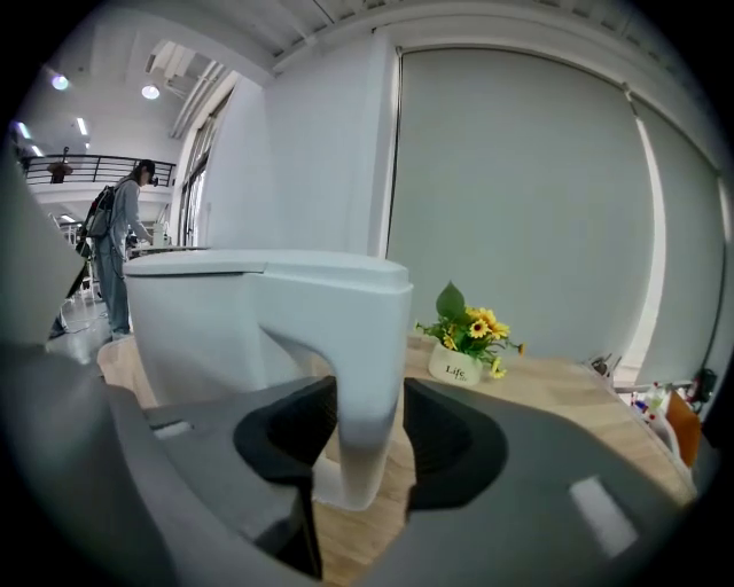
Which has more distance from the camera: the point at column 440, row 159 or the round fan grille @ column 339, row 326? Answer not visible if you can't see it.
not visible
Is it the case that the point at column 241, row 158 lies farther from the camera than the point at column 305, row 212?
Yes.
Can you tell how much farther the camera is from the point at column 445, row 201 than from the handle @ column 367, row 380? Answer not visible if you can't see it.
The gap is 64.0 cm.
